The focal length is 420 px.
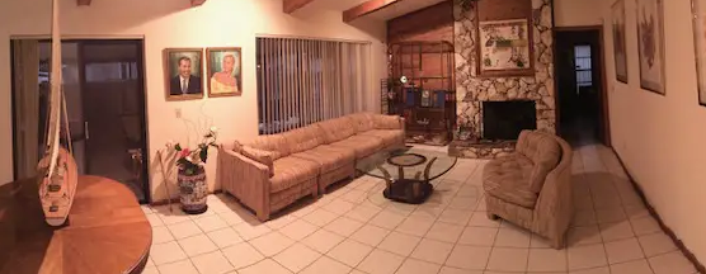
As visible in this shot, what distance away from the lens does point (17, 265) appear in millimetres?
1441

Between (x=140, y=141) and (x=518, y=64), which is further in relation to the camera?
(x=518, y=64)

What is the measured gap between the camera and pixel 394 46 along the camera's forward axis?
287 inches

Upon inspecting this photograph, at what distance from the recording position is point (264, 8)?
4.83 meters

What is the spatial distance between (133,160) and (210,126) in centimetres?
79

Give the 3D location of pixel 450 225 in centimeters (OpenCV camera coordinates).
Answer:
(78, 71, 332)

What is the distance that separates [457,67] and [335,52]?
1.91m

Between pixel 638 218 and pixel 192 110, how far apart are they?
163 inches

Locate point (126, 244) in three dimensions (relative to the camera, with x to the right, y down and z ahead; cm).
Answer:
(-86, 41, 161)

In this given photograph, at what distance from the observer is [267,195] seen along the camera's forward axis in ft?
12.0

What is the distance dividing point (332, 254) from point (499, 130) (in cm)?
432

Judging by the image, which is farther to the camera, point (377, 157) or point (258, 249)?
point (377, 157)

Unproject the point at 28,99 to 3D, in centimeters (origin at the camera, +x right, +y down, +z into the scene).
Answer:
(-279, -32, 367)

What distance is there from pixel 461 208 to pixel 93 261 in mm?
2931

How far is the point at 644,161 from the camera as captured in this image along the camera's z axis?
372 cm

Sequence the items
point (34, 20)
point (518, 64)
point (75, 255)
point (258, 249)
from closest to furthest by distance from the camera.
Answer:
point (75, 255) → point (258, 249) → point (34, 20) → point (518, 64)

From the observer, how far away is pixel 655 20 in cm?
304

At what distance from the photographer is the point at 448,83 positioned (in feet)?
22.8

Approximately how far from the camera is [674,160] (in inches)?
112

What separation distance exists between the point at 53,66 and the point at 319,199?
272 centimetres

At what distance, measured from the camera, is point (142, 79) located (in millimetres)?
4128

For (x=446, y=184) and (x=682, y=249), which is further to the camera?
(x=446, y=184)

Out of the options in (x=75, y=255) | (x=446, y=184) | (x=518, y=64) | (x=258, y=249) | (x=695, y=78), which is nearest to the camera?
(x=75, y=255)
